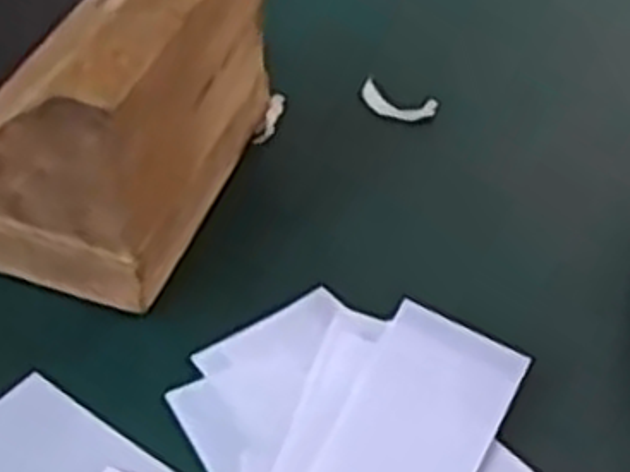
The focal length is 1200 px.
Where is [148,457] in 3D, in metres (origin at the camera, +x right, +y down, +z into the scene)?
(-0.037, 0.050, 0.266)

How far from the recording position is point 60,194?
27.2 centimetres

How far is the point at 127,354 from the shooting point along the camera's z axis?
285 mm

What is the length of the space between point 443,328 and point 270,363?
4.1 cm

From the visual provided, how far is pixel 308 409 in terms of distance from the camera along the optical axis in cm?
27.2

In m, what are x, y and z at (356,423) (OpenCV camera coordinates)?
(0.009, 0.042, 0.270)

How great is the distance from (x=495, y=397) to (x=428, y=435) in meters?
0.018

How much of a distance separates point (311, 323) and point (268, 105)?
0.246 feet

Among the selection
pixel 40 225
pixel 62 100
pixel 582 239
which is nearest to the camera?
pixel 62 100

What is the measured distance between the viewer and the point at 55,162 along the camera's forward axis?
263mm

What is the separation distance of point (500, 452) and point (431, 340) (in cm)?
3.0

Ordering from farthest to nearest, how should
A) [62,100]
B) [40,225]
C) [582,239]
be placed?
[582,239], [40,225], [62,100]

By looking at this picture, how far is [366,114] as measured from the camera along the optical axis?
34.4 centimetres

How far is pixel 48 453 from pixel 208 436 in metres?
0.036

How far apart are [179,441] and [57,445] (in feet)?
0.090

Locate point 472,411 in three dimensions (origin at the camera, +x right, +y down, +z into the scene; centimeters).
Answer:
(3.6, 4.0, 27.2)

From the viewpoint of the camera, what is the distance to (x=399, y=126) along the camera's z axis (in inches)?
13.49

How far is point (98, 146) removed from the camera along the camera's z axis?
0.256 m

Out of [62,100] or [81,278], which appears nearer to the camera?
[62,100]

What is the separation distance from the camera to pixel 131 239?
278 mm

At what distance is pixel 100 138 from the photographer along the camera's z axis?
0.255m
